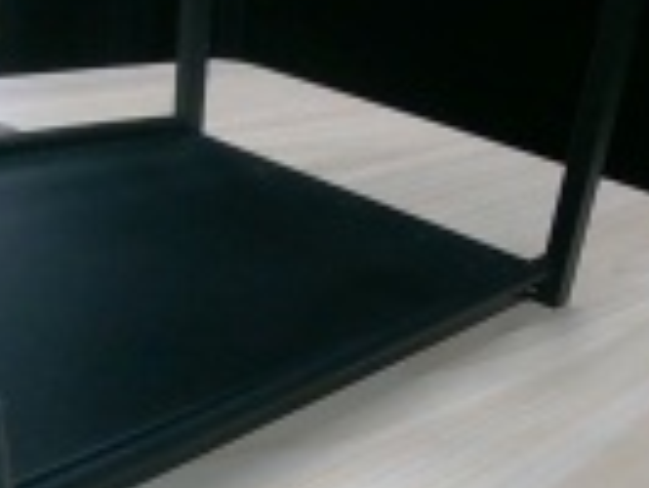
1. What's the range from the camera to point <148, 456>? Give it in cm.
24.2
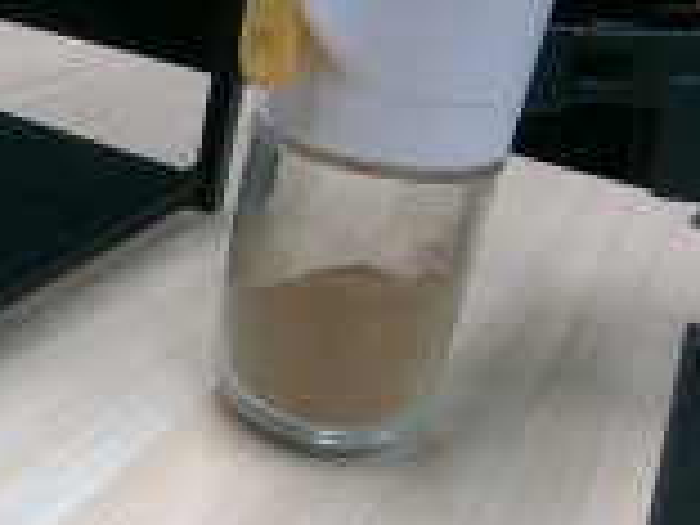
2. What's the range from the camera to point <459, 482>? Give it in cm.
24.9
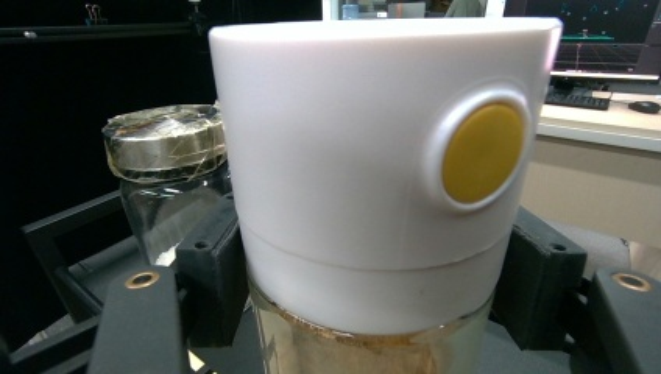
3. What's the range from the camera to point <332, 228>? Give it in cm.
5.9
